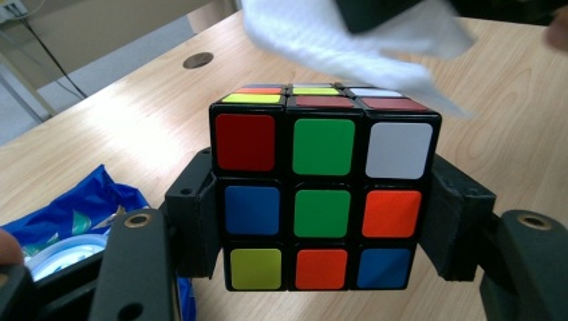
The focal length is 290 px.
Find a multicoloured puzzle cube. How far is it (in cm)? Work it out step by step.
Pixel: (324, 146)
Endpoints: (217, 187), (427, 185)
Apparent size = √((427 - 217)² + (187 - 185)²) = 210 px
Real size ≈ 5.9 cm
Distance from the camera = focal length · real size / apparent size = 290 · 5.9 / 210 = 8.1 cm
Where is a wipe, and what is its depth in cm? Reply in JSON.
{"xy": [296, 28], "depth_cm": 11.7}
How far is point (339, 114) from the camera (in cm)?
7.6
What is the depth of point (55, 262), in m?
0.195
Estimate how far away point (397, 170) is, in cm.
8.0
